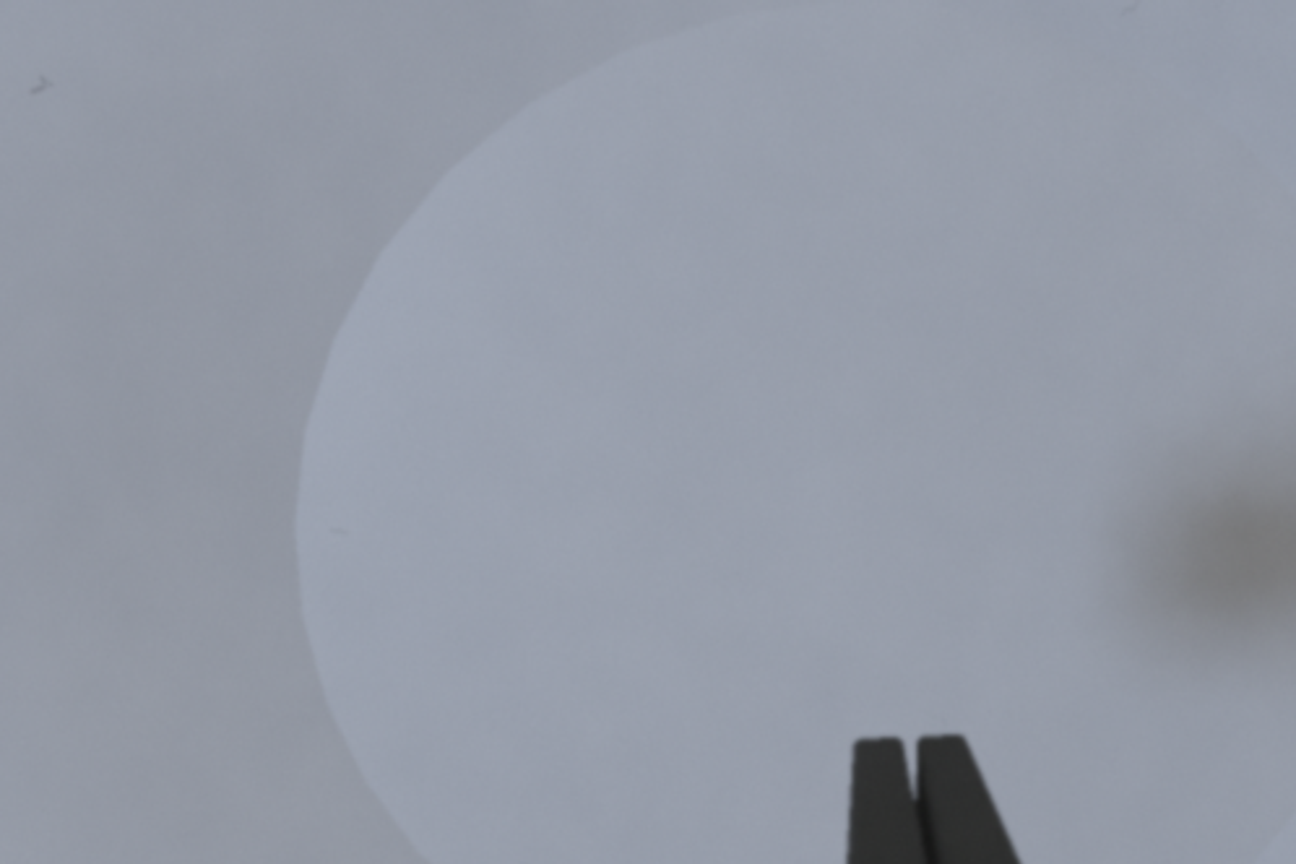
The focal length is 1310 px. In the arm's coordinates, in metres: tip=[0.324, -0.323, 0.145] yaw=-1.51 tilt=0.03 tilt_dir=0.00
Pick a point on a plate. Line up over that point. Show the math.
Plate: at (823, 459)
Where the gripper would land: (862, 595)
Gap right in the image ~ -0.004 m
Gap up in the image ~ 0.017 m
Image right, in the arm's axes = (cos(yaw), sin(yaw)) = (cos(-1.51), sin(-1.51)) = (0.061, -0.998)
Image up, in the arm's axes = (-sin(yaw), cos(yaw)) = (0.998, 0.061)
Move = gap right * image right + gap up * image up = -0.004 * (0.061, -0.998) + 0.017 * (0.998, 0.061) = (0.017, 0.005) m
New position = tip + move = (0.324, -0.323) + (0.017, 0.005) = (0.341, -0.318) m
Distance to move = sqrt(0.017**2 + 0.005**2) = 0.018 m
Already lined up (within 0.02 m)? 0.018 < 0.02, so yes
